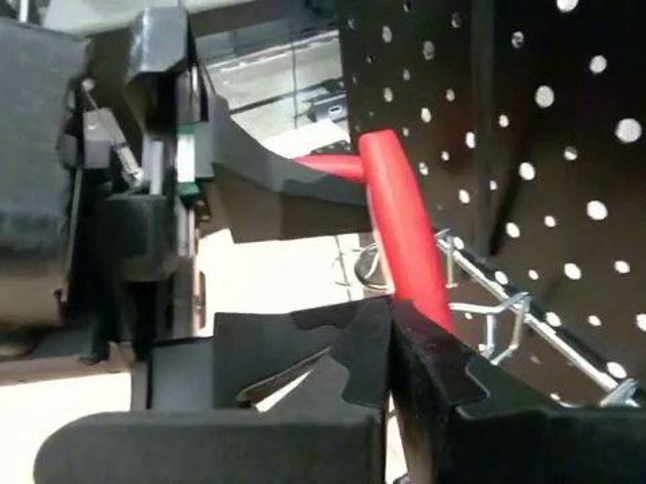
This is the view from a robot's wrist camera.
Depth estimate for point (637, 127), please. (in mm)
roughly 99 millimetres
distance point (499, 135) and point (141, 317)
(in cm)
roughly 12.2 centimetres
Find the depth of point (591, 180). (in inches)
roughly 4.5 inches
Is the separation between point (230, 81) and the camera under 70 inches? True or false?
false
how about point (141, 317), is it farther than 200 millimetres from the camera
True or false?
false
